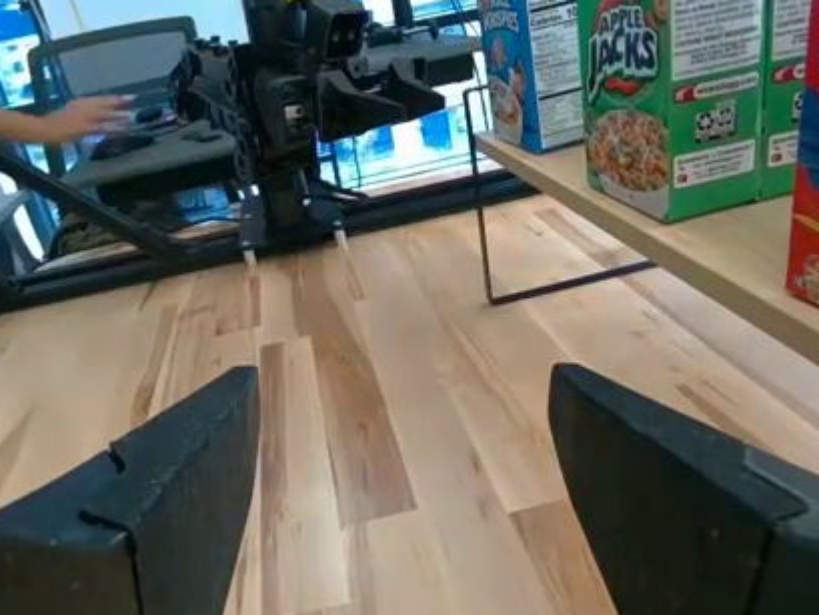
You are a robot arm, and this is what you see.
<question>What's the camera depth reading for the green box seen at x=775, y=169, in meters?</question>
<answer>0.275 metres or so.</answer>
<question>Side offset from my fingertips to the green box seen at x=775, y=169, in meters?</question>
<answer>Estimate: 0.170 metres to the right.</answer>
<question>Quick one: in the hand's frame, is the green box seen at x=775, y=169 up or down from the tool line, and how far, in meters?</question>
<answer>Offset is 0.004 metres up.</answer>
